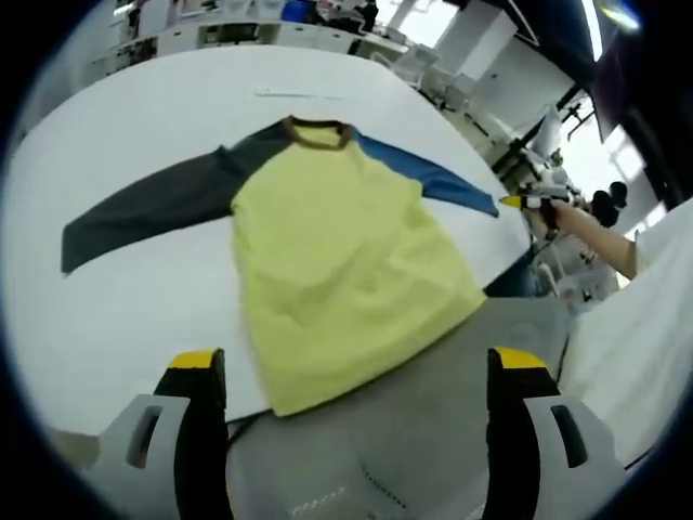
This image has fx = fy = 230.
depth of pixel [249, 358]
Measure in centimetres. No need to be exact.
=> 20
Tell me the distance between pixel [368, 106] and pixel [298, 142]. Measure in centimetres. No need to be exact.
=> 32
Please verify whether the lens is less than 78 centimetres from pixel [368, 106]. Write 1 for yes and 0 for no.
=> 1
